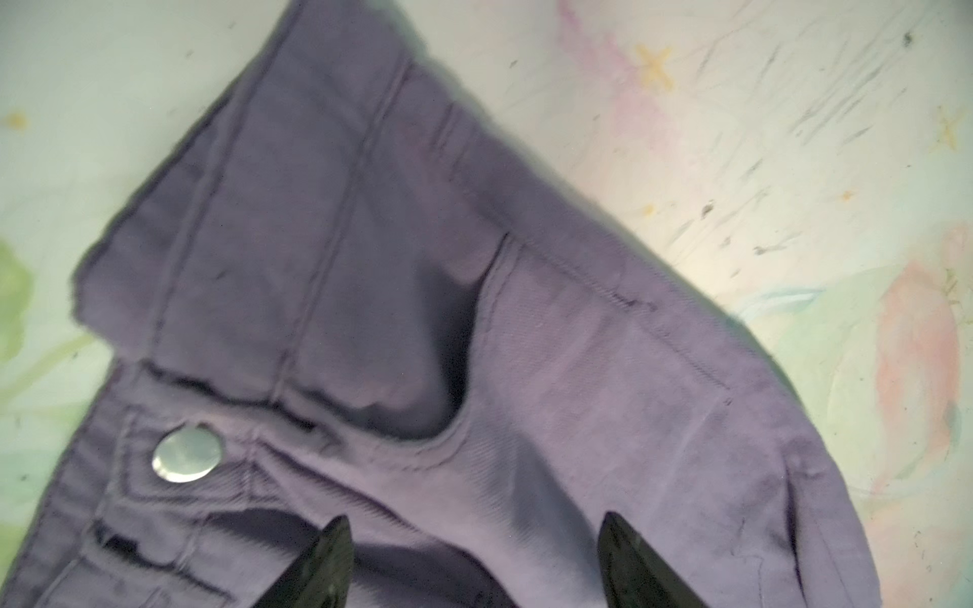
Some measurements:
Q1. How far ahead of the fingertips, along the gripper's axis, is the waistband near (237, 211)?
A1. 0.052 m

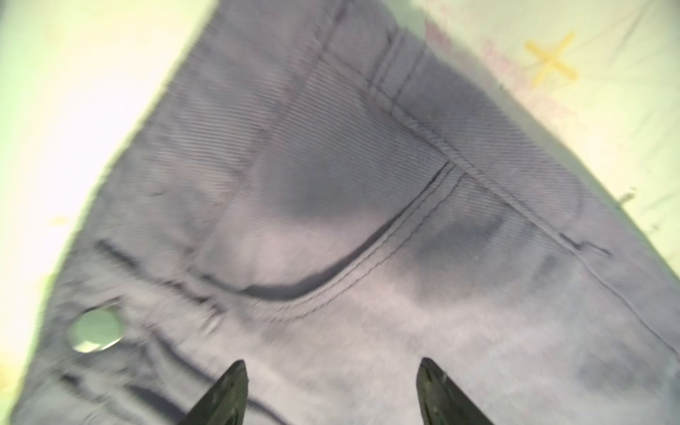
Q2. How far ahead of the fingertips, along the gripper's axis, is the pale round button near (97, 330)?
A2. 0.033 m

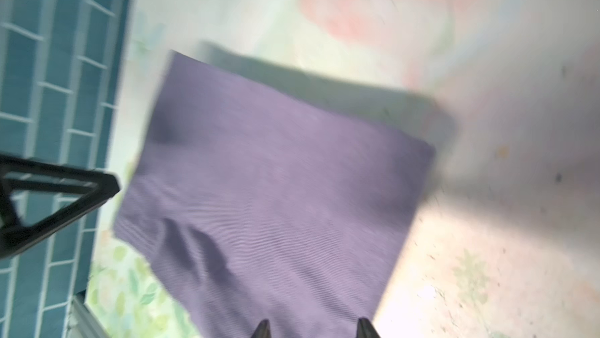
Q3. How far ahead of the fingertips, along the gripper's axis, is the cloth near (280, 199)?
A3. 0.124 m

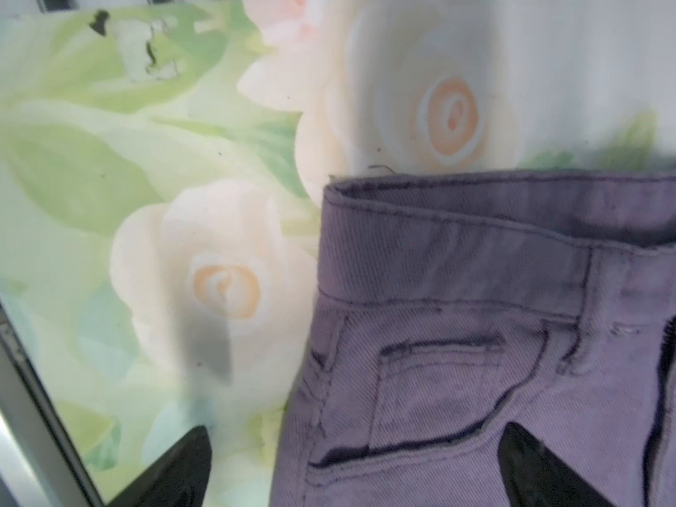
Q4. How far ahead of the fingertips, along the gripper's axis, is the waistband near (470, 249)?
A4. 0.038 m

